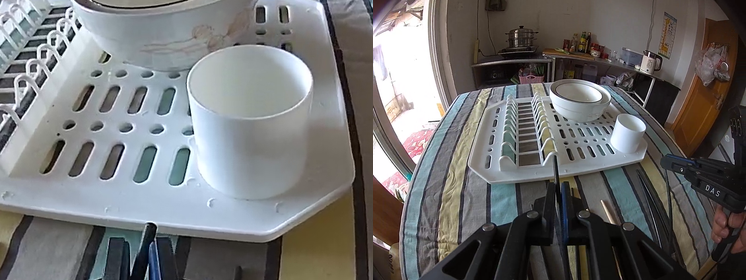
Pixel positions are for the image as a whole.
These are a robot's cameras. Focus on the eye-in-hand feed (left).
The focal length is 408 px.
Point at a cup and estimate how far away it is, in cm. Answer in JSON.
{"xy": [250, 129], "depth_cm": 18.7}
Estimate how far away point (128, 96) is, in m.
0.317
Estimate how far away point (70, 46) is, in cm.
35.7
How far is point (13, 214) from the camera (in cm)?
26.1
